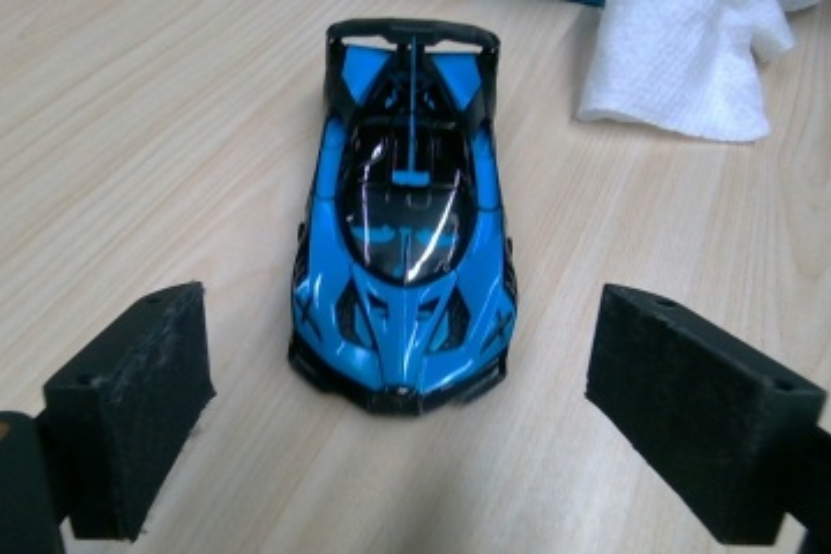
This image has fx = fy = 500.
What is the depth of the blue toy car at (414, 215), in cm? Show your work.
Real size: about 6.3 cm
Endpoints: (308, 212), (504, 219)
Size in the image = sqrt((504 - 308)^2 + (219 - 212)^2) = 196 px
Distance = focal length * real size / size in the image = 500 * 6.3 / 196 = 16.1 cm
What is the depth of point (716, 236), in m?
0.189
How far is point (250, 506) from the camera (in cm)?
13.8
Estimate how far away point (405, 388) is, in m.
0.141
